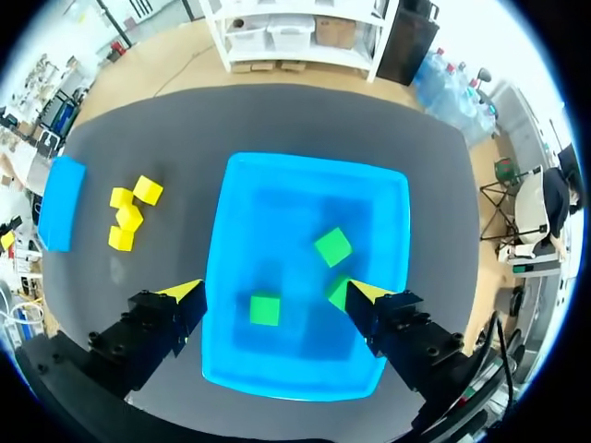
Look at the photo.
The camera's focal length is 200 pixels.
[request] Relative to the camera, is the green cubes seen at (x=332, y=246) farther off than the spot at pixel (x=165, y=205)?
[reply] No.
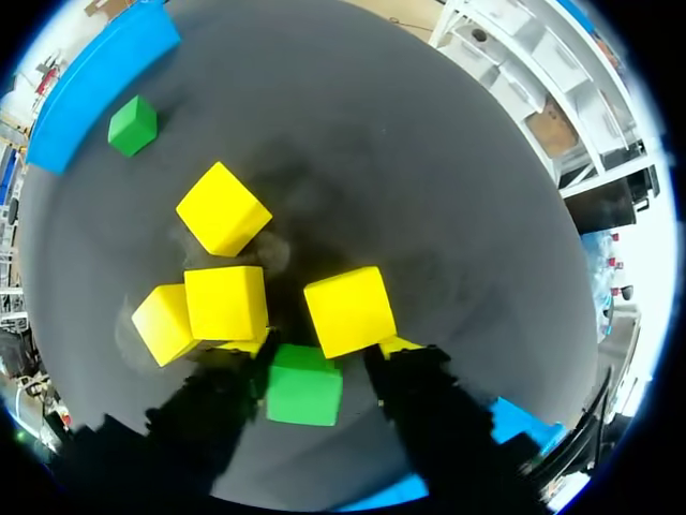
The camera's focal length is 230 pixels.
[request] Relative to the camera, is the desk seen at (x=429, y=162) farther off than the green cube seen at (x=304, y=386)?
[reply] Yes.
